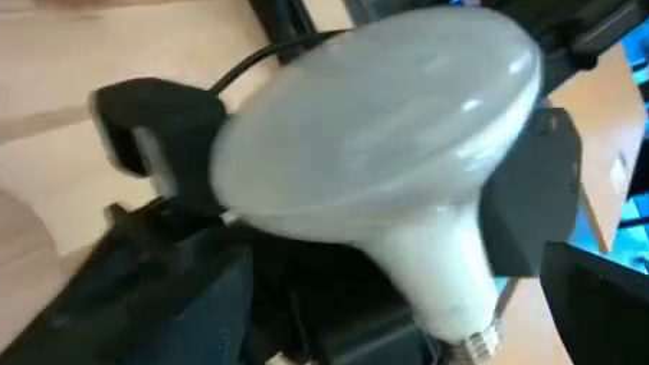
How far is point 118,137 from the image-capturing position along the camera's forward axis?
165 millimetres

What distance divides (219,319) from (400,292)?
0.305 feet

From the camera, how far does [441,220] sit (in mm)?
133

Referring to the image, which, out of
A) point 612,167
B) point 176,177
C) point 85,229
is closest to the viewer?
point 176,177

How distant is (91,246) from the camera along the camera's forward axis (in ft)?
1.259

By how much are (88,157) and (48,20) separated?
120 mm

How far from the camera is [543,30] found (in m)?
0.269

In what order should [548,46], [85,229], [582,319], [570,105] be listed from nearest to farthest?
[582,319]
[548,46]
[85,229]
[570,105]

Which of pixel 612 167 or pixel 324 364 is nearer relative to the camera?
pixel 324 364

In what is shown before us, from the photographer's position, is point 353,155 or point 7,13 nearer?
point 353,155

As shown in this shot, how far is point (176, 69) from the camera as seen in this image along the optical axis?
0.483 m

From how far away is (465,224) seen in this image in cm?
14.0

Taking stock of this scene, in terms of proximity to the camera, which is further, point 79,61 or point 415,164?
point 79,61

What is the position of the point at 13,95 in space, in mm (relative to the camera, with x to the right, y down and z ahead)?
(-236, -66, 376)

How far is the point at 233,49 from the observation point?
544 mm

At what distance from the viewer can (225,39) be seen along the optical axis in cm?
54.1

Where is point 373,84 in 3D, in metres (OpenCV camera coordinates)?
(0.013, -0.026, 0.121)

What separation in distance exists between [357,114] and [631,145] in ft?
8.510

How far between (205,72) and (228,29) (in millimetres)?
72

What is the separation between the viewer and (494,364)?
0.767 meters

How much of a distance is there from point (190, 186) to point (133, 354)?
0.088m

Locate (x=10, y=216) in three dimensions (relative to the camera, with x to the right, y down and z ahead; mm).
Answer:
(-223, 24, 352)

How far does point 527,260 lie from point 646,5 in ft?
0.722
